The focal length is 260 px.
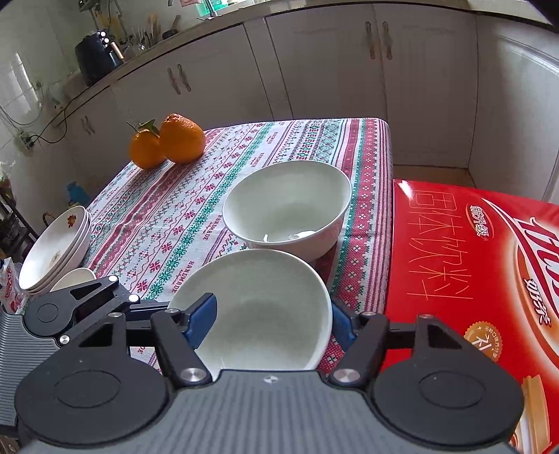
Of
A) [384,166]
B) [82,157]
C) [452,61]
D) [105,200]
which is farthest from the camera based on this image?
[82,157]

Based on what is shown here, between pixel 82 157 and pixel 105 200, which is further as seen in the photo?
pixel 82 157

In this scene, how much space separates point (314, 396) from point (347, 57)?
39.30 inches

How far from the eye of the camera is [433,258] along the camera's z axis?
0.676 feet

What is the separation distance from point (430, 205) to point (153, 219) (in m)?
0.36

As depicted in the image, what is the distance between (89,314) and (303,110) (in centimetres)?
102.1

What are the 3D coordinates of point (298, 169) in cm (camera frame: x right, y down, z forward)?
(2.7, -7.0, 25.1)

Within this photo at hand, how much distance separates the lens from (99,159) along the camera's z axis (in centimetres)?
149.6

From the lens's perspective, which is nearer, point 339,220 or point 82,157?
point 339,220

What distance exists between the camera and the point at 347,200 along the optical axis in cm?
19.1

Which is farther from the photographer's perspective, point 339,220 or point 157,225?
point 157,225

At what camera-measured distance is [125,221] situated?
372 mm

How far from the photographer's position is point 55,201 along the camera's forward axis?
1398mm

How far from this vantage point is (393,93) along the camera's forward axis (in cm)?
77.2

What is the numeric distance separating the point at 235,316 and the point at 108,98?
5.003ft

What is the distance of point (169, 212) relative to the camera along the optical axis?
34.9 cm

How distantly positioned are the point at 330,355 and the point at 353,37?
0.95 meters

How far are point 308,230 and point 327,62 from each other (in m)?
0.83

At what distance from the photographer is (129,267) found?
0.29m

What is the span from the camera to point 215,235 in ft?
0.95

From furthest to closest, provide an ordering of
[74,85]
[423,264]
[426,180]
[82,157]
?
[82,157] > [74,85] > [426,180] > [423,264]

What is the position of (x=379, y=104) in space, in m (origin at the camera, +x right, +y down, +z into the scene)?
(0.412, -0.512, 0.827)

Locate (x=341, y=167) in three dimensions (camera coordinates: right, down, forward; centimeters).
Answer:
(9.0, -9.3, 31.5)
